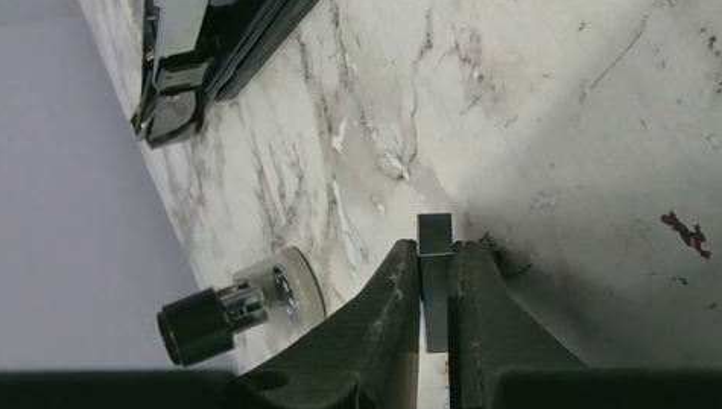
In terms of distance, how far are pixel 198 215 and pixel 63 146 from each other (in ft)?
1.060

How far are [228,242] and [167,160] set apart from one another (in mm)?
156

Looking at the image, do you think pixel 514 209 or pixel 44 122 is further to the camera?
pixel 44 122

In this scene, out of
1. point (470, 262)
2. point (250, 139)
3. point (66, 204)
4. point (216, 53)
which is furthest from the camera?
point (66, 204)

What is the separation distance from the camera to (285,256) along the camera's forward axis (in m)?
0.296

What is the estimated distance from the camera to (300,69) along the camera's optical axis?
0.217 meters

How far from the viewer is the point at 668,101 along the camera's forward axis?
0.285 feet

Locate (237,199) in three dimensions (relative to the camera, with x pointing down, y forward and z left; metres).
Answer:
(-0.003, 0.375, 0.065)

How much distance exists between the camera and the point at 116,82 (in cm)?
74.0

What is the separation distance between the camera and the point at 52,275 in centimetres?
70.6

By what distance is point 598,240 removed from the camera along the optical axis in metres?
0.111

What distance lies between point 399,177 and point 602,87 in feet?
0.277

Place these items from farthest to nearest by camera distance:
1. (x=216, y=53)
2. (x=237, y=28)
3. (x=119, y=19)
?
(x=119, y=19) > (x=216, y=53) > (x=237, y=28)

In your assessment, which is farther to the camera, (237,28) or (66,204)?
(66,204)

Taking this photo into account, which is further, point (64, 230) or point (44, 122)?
point (44, 122)

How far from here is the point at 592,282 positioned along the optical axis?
0.382 feet

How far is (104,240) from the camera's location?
2.393 ft

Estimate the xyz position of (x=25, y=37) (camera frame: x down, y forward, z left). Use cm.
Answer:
(-19.5, 82.6, 38.2)

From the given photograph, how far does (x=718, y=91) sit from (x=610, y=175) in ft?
0.088

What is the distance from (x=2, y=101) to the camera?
785 millimetres

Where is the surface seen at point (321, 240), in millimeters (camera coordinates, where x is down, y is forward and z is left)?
(14, 260, 14)

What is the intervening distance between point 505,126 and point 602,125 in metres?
0.027

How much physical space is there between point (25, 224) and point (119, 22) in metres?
0.277
